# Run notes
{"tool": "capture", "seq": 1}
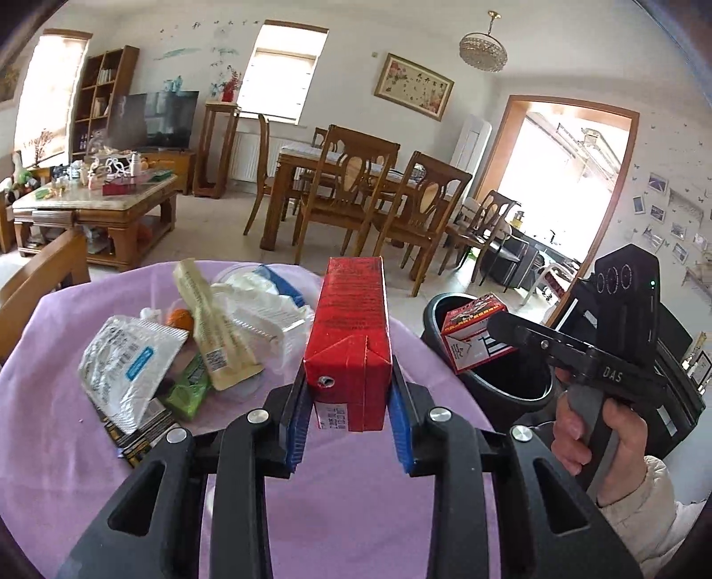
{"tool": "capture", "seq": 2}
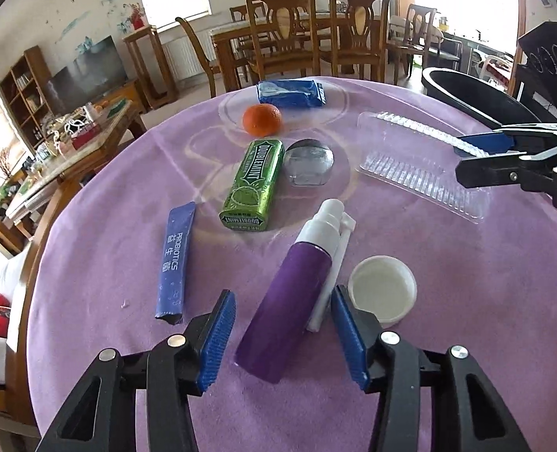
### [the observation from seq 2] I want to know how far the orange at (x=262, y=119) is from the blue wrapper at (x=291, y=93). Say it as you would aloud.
Six centimetres

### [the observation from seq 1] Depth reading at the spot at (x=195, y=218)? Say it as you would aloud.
Two hundred twenty centimetres

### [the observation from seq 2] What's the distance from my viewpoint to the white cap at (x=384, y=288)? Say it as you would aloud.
Eleven centimetres

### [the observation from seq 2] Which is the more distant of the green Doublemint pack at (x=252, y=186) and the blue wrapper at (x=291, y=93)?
The blue wrapper

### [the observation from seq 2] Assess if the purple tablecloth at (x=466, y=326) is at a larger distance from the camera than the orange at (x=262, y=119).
No

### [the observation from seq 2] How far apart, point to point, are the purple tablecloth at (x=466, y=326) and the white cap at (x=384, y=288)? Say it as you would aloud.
Six centimetres

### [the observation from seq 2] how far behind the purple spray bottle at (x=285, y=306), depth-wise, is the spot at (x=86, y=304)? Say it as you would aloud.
Four centimetres

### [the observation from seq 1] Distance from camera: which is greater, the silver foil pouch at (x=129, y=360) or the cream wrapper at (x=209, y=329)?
The cream wrapper

